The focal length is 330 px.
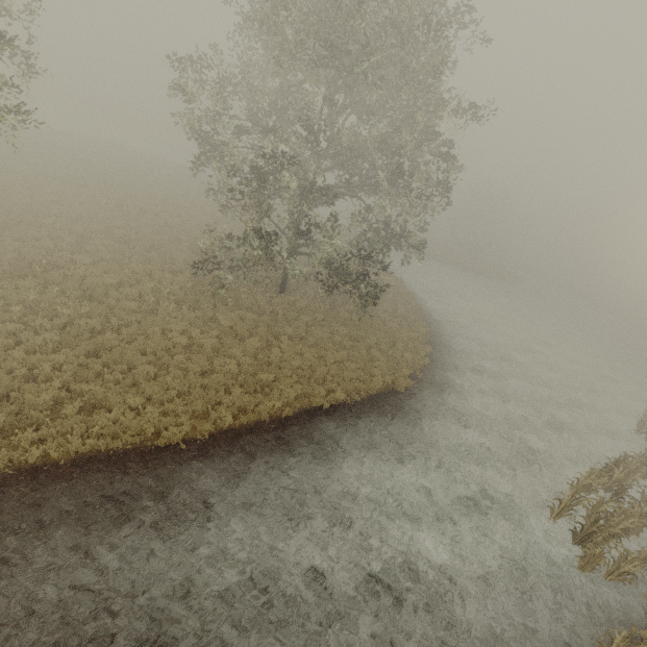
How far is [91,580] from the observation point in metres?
6.91

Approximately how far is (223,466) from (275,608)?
3.85 metres

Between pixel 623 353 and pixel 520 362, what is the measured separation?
23364 mm

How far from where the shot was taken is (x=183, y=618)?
271 inches

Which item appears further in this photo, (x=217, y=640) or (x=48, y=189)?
(x=48, y=189)

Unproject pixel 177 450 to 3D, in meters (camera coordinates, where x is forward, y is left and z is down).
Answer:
(9.96, 4.35, 3.80)

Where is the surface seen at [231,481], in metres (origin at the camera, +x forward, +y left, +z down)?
(9.72, 2.67, 4.63)

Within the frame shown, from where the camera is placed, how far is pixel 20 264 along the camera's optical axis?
1456cm

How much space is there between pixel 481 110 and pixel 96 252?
66.1ft

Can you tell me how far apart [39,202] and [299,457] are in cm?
2314

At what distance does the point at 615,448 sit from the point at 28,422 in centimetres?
2691

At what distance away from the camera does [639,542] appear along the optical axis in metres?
13.0

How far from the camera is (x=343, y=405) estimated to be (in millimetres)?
14143

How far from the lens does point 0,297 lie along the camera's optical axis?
12.1 metres

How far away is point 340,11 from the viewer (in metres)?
11.9

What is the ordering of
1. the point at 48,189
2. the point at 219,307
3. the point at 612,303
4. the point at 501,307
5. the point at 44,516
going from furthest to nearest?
the point at 612,303 → the point at 501,307 → the point at 48,189 → the point at 219,307 → the point at 44,516

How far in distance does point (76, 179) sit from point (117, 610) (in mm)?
31882

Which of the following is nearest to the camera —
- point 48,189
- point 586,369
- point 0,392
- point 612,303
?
point 0,392

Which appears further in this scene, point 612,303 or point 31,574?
point 612,303

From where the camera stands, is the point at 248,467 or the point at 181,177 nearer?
the point at 248,467

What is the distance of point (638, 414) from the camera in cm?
2439

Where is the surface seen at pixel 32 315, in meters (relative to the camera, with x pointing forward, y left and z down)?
(12.51, 10.83, -0.30)

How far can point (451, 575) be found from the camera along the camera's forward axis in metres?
9.46
